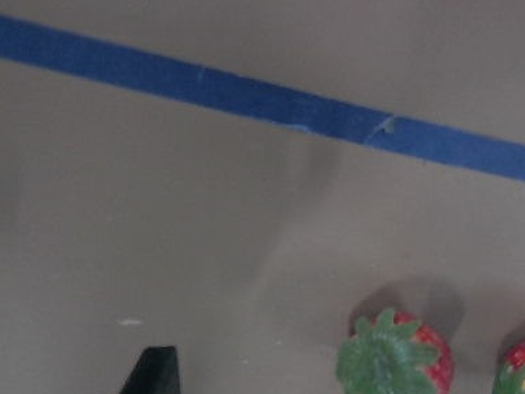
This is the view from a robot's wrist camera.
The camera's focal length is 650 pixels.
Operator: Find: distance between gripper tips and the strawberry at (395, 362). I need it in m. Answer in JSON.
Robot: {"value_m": 0.012}
